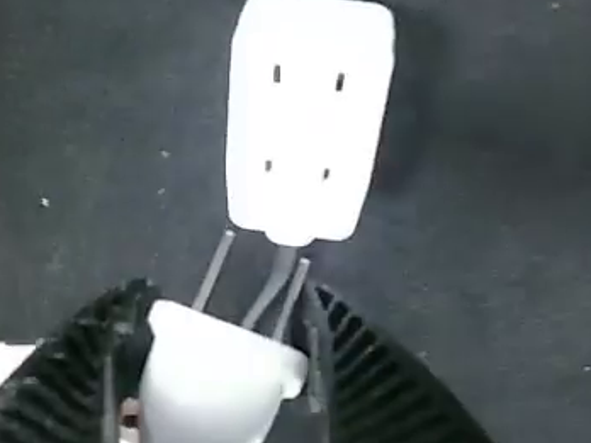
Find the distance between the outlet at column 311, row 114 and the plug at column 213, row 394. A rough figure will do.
Somewhere around 6 cm.

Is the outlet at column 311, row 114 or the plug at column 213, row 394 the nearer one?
That's the plug.

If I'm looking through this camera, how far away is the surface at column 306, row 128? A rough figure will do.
Its depth is about 15 cm.

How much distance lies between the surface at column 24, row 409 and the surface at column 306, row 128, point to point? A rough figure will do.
8 cm or so.

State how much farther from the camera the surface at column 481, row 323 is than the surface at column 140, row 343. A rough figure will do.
That's about 9 cm.

